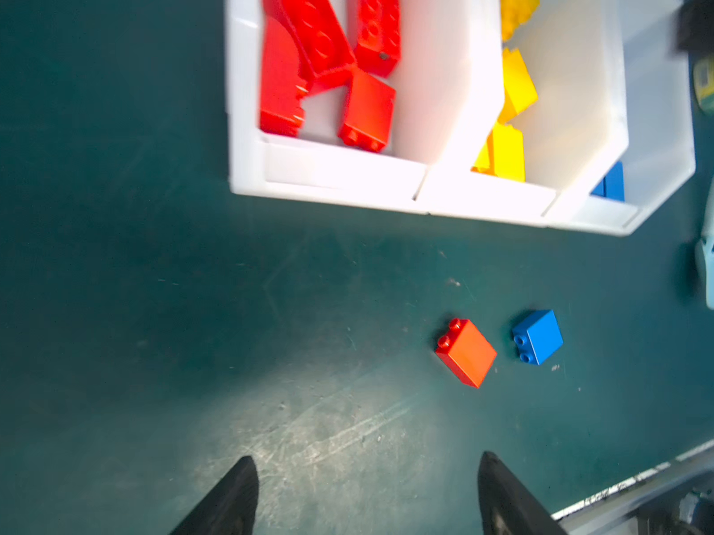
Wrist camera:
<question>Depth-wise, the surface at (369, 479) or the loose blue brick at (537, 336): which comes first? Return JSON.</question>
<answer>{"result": "surface at (369, 479)"}</answer>
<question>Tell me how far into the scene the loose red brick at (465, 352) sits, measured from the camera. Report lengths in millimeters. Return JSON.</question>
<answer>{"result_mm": 215}</answer>
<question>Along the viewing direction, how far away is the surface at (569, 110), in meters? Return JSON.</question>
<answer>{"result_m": 0.220}</answer>
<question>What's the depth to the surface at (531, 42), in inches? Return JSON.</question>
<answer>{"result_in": 9.7}</answer>
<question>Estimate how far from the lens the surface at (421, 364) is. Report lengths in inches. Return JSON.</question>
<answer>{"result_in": 8.5}</answer>
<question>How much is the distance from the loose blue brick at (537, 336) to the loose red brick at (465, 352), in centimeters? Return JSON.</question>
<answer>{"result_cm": 7.9}</answer>
